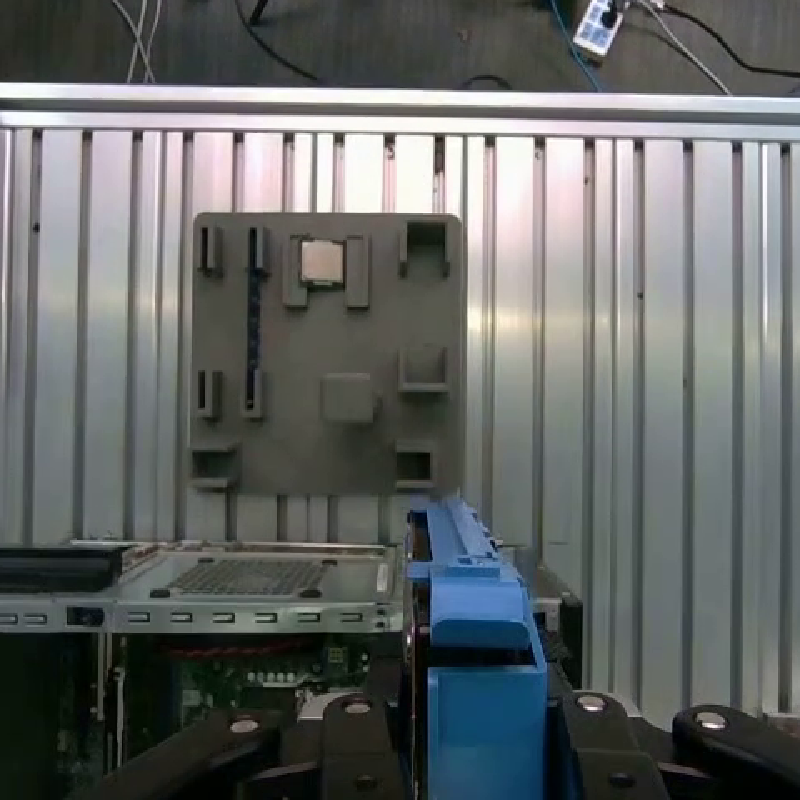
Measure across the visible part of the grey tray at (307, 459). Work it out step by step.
Actual span ≈ 21.9 cm
Edges: (325, 214), (325, 497)
Span in pixels = 497 - 214 = 283 px
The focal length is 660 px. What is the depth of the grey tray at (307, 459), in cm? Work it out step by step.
Depth = focal length * actual span / span in pixels = 660 * 21.9 / 283 = 51.1 cm
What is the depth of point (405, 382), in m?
0.478
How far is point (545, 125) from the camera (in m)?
0.528
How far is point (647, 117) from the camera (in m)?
0.528
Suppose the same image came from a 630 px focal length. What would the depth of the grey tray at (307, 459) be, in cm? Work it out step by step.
Depth = focal length * actual span / span in pixels = 630 * 21.9 / 283 = 48.8 cm
